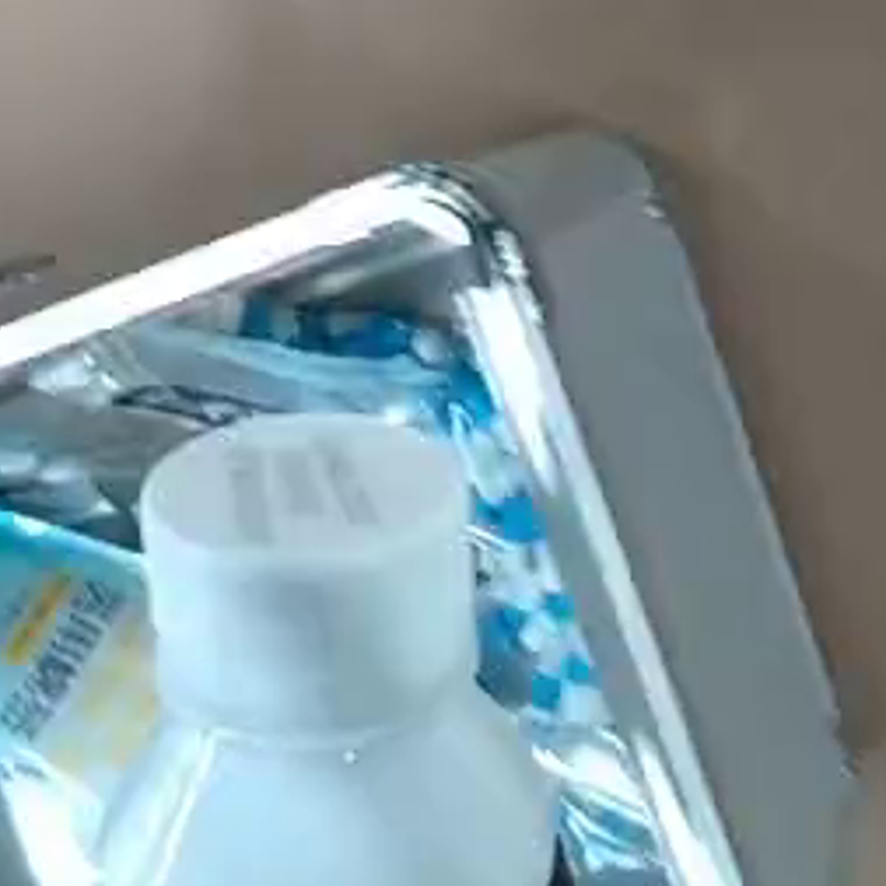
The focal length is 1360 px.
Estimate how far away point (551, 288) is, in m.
0.19
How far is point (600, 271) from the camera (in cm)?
21.4
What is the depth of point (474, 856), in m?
0.12
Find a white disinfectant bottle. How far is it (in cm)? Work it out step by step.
Pixel: (330, 831)
Edges: (106, 835), (551, 835)
Size in the image = 551 − 106 = 445 px
Actual size ≈ 4.1 cm
Distance from the camera = focal length × actual size ÷ size in the image = 1360 × 4.1 ÷ 445 = 12.5 cm
